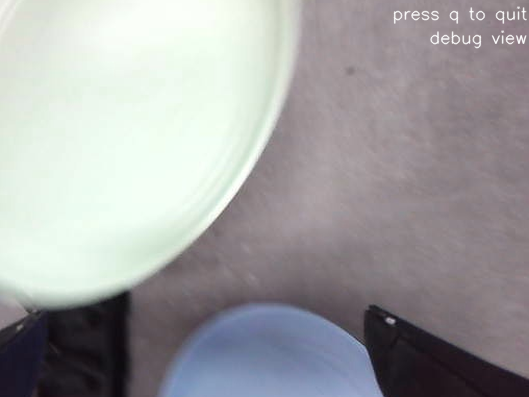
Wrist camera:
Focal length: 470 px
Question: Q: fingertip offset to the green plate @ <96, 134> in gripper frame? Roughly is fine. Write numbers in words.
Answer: six centimetres left, three centimetres up, thirteen centimetres forward

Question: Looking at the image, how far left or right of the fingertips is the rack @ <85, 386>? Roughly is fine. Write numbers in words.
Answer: three centimetres left

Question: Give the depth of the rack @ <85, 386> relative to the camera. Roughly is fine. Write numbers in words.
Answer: eleven centimetres

